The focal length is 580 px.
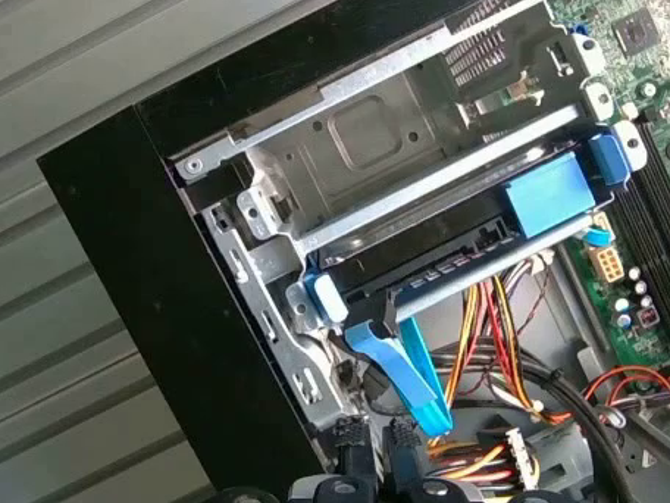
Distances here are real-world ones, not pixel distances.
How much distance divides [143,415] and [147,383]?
0.022 meters

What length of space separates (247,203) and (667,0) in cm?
29.2

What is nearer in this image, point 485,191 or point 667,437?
point 485,191

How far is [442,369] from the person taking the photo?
304 millimetres

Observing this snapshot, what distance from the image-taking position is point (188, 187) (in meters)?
0.186

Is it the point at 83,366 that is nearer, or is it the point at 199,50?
the point at 199,50

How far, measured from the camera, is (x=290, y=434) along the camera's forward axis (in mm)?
192

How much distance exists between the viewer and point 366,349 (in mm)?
161

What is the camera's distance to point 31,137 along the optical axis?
0.353 m

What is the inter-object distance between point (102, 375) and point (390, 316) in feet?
0.904

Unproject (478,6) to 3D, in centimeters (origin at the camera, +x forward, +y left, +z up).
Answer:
(17.8, -4.5, 7.7)

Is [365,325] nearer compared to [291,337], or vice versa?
[365,325]

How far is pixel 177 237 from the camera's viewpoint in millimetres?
182

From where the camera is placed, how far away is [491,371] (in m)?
0.321

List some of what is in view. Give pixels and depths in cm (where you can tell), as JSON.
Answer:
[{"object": "flat blue cable", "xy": [394, 375]}, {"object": "grey metal cage", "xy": [375, 140], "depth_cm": 35.3}]

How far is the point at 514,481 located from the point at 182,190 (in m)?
0.145

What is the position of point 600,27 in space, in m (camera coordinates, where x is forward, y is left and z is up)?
(0.332, -0.155, 0.131)

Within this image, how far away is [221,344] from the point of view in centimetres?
18.8
